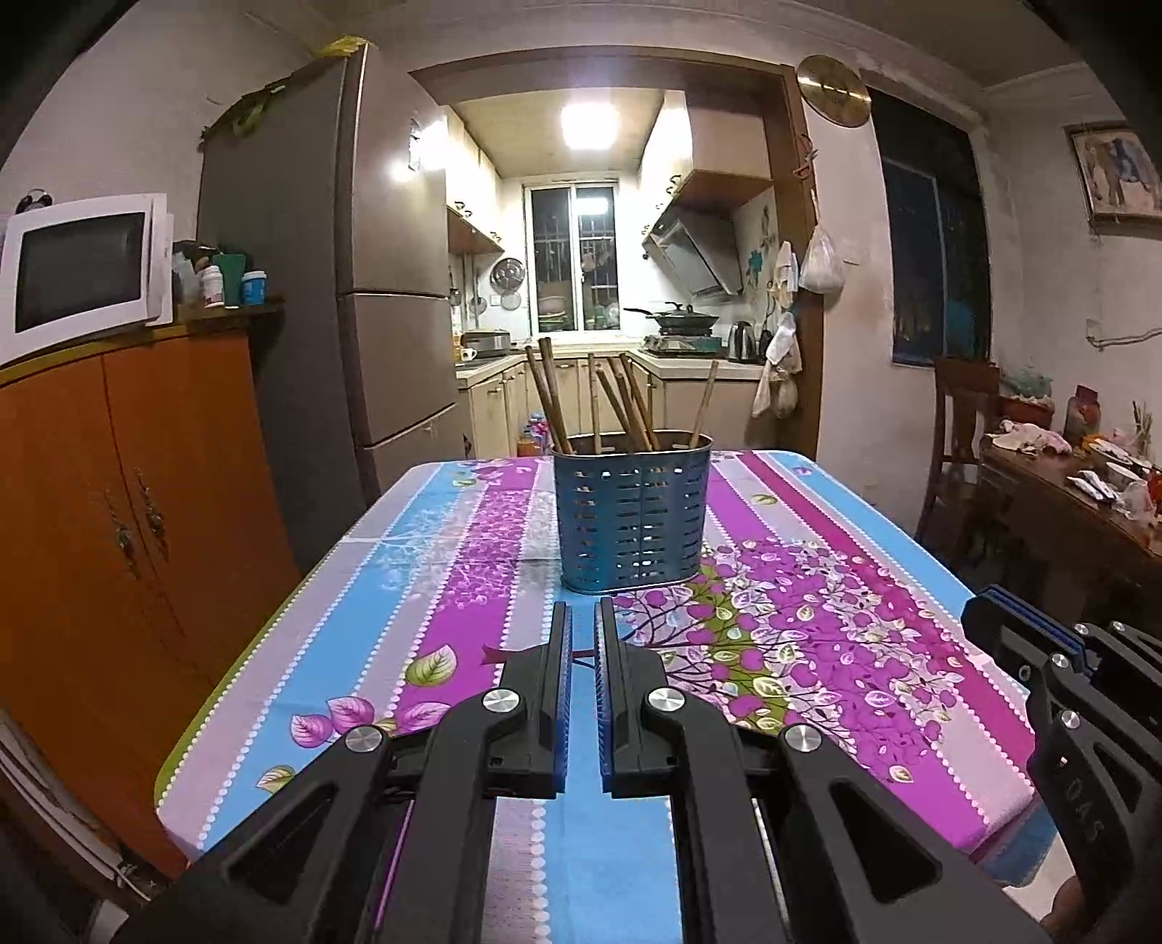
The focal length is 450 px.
Operator: ok so the grey refrigerator at (320, 185) and the blue perforated utensil holder at (631, 515), which one is further away from the camera in this shot
Robot: the grey refrigerator
Operator: Measure the straight-line distance from the grey refrigerator at (320, 185) to the blue perforated utensil holder at (631, 515).
Robot: 101.7 centimeters
Operator: What's the actual width across the blue perforated utensil holder at (631, 515)?
Robot: 14.1 centimeters
